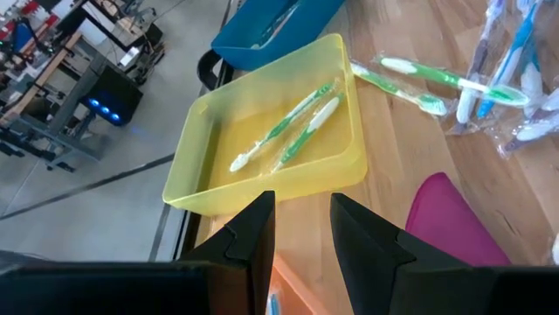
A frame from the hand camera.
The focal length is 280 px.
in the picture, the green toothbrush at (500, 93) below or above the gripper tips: Above
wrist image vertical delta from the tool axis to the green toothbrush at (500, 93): Up: 1 inch
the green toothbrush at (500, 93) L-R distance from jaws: Right: 7 inches
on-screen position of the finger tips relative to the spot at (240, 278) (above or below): Above
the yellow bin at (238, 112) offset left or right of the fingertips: Left: 3 inches
